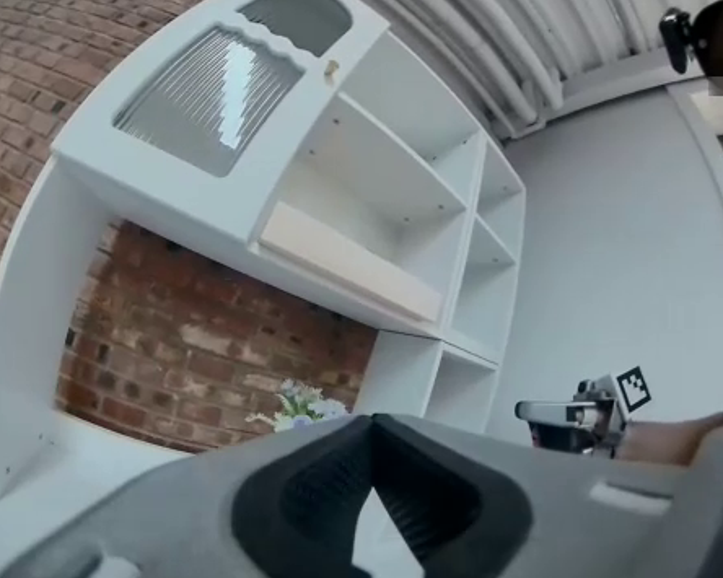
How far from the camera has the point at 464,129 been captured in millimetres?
648

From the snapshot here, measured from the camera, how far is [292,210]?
0.316m

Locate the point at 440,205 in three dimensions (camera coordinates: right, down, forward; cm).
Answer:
(19.7, -21.2, 58.7)

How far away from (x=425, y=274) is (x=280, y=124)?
43.8 cm

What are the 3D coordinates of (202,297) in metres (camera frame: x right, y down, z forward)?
(-0.373, 0.016, 0.526)

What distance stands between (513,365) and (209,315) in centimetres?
104.9

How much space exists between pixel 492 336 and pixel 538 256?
57.9 centimetres

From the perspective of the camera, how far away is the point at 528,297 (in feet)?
3.020

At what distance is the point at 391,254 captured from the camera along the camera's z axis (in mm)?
724

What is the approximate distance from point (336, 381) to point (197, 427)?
39.2cm

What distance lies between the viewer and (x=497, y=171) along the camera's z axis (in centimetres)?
73.6

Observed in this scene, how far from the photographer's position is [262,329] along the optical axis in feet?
1.960

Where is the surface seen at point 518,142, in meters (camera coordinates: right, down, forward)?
(1.004, -0.970, 1.296)

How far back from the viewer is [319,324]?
2.222 feet

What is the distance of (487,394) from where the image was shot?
0.596 metres

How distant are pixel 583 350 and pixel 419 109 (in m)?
0.987

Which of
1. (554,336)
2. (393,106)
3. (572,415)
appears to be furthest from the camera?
(554,336)

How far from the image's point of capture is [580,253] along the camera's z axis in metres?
0.806

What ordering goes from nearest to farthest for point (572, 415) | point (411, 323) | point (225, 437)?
point (572, 415) < point (411, 323) < point (225, 437)

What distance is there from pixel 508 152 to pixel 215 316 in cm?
179.4

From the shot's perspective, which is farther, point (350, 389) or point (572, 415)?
point (350, 389)

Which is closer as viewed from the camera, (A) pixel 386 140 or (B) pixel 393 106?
(A) pixel 386 140
